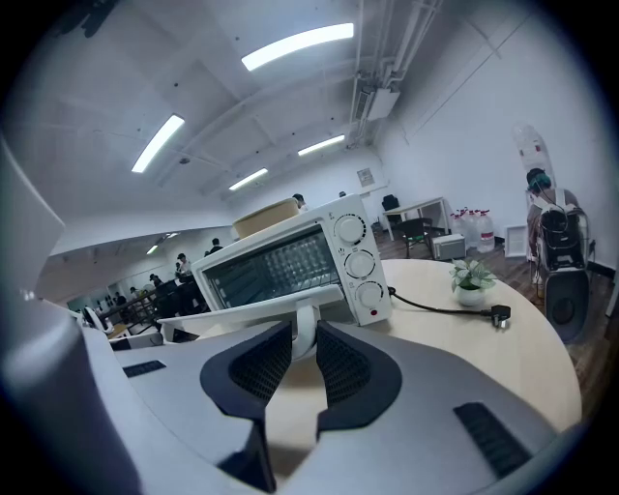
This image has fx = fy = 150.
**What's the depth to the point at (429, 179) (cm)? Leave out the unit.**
224.7

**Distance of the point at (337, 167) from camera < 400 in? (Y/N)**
Y

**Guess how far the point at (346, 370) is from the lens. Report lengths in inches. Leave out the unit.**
2.6

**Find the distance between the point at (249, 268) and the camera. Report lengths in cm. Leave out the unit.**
50.1

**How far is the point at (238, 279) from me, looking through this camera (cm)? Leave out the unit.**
43.7

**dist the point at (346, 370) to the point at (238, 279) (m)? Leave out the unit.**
0.442

